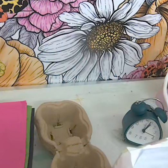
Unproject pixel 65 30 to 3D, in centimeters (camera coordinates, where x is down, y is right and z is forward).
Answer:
(-11.8, -4.2, 53.5)

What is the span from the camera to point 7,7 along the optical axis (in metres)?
0.462

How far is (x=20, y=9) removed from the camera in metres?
0.473

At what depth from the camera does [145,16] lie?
1.925 ft

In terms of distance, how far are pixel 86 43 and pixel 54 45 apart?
3.29 inches

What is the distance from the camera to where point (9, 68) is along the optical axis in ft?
1.798

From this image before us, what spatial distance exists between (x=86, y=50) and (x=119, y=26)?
10.2cm

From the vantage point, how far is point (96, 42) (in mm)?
586

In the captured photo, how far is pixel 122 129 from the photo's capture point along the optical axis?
530 mm

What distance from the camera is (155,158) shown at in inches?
7.33

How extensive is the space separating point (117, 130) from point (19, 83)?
0.919 ft

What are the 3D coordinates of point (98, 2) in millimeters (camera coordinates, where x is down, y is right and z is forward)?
(-175, 35, 519)

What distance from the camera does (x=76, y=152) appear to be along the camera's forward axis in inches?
15.10

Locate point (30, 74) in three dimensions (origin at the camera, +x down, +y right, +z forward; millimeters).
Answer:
(-22, -138, 580)

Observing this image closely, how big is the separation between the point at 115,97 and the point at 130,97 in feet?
0.157

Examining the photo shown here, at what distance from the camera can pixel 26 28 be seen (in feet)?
1.645

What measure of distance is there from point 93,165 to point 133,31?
0.364 m
